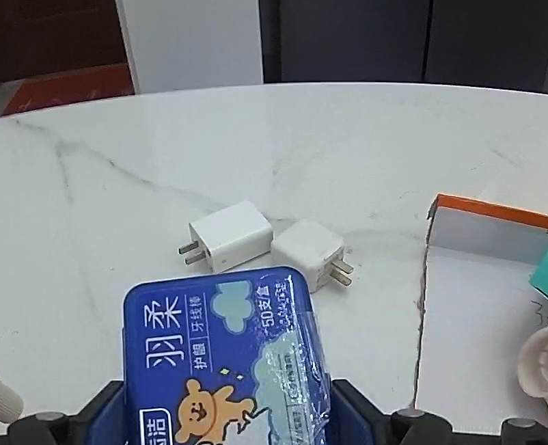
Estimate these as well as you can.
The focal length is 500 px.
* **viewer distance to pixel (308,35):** 128.5 centimeters
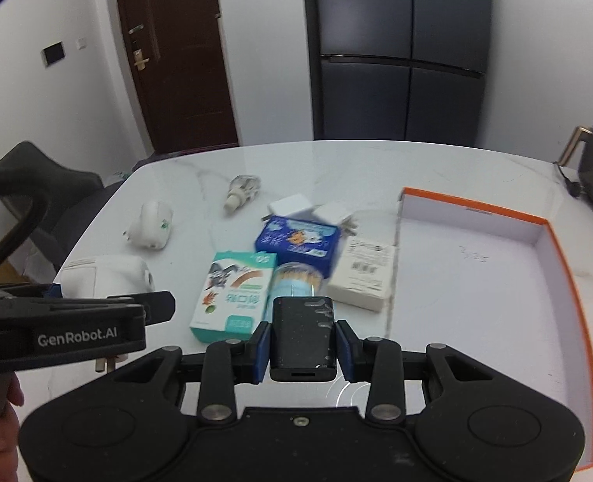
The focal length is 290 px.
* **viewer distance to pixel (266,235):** 33.1 centimeters
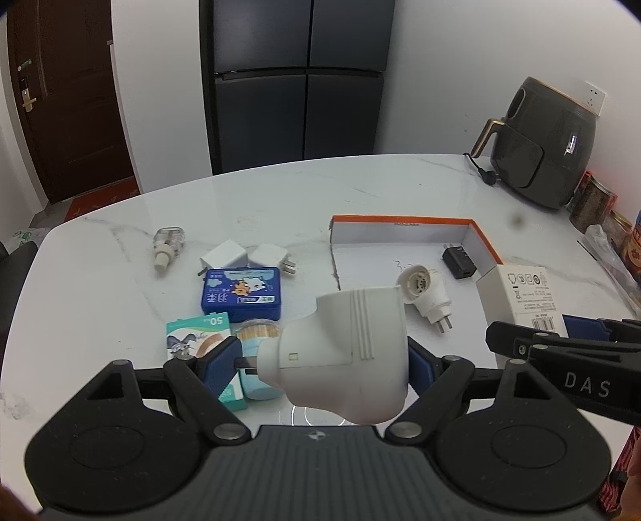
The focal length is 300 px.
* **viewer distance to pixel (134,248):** 39.9 centimeters
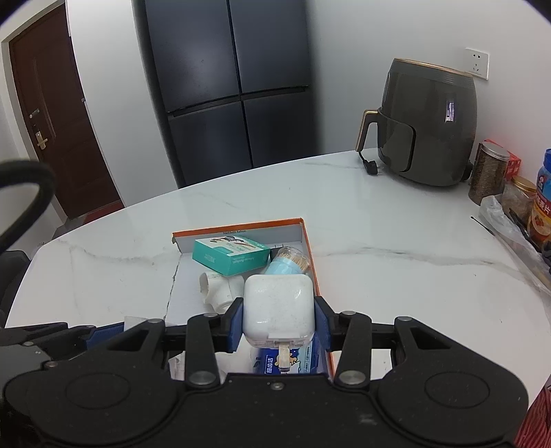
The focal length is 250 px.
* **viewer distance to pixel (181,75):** 101.0 centimeters
